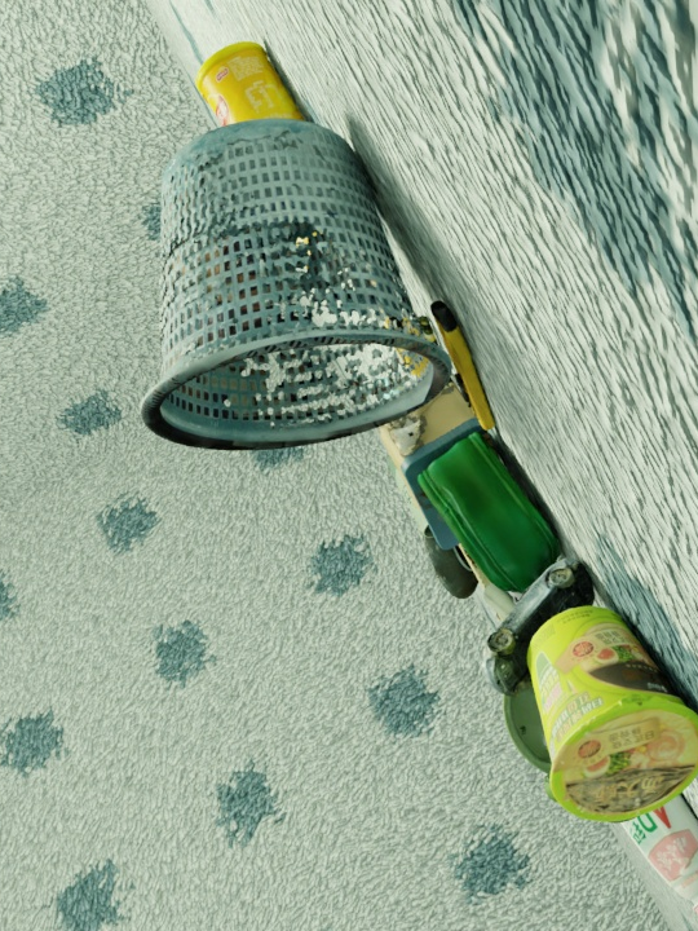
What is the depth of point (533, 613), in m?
0.890
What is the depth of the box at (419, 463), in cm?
110.1
